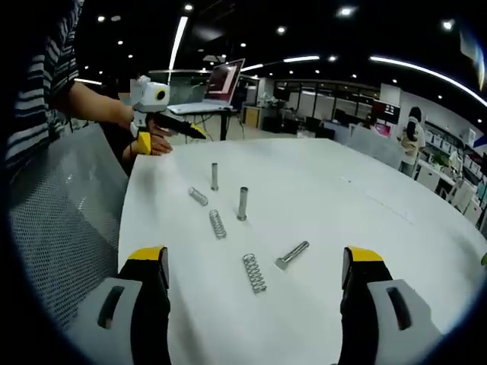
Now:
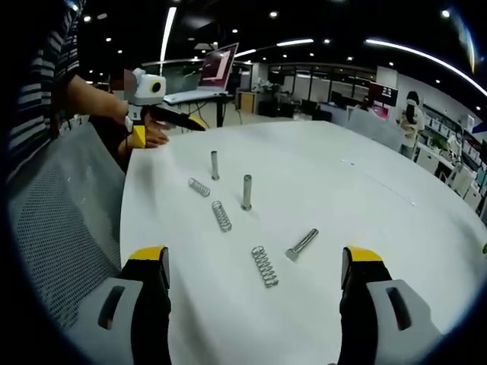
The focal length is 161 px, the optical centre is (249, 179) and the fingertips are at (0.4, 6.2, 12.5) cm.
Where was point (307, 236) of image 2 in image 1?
[297, 247]
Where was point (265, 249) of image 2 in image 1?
[255, 257]
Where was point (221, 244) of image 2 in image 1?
[216, 251]
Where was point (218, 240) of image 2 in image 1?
[213, 247]
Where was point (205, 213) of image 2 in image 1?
[202, 221]
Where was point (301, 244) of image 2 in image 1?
[291, 254]
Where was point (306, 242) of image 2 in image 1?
[296, 253]
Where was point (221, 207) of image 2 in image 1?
[217, 216]
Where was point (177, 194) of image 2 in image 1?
[177, 201]
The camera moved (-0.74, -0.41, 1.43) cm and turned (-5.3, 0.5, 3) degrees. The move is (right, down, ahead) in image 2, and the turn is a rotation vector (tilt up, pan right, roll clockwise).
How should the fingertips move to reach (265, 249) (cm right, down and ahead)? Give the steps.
Same point in image 1: (255, 257)
Lens distortion: too large to triangulate
Depth: about 18.8 cm
Right of the camera: about 1.9 cm
Down from the camera: about 8.8 cm
From the fingertips = (right, down, depth) - fingertips = (1.9, 8.8, 18.8) - (0.4, 6.2, 12.5) = (1.5, 2.6, 6.3) cm
Between the fingers? no
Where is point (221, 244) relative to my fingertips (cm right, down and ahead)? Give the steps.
Same point in image 1: (216, 251)
Lens distortion: small
With the camera's turn undone = (216, 251) rotated by (5.3, -0.5, -3) degrees = (219, 235)
Disparity in y = 235 - 244 = -9 px, too small to triangulate
Depth: about 19.1 cm
Right of the camera: about -3.5 cm
Down from the camera: about 8.2 cm
From the fingertips = (right, down, depth) - fingertips = (-3.5, 8.2, 19.1) - (0.4, 6.2, 12.5) = (-3.9, 2.0, 6.6) cm
Between the fingers? no
